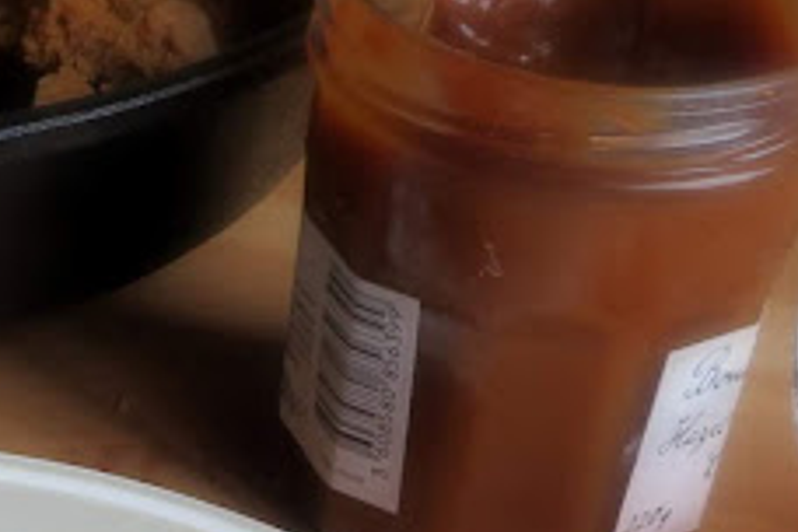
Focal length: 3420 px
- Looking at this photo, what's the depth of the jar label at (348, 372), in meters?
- 0.490 meters.
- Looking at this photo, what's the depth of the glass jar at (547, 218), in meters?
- 0.461 meters.
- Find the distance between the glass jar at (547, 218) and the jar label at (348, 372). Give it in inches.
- approx 1.7 inches
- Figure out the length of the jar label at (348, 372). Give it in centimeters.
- Around 4.2 centimeters, longest side.
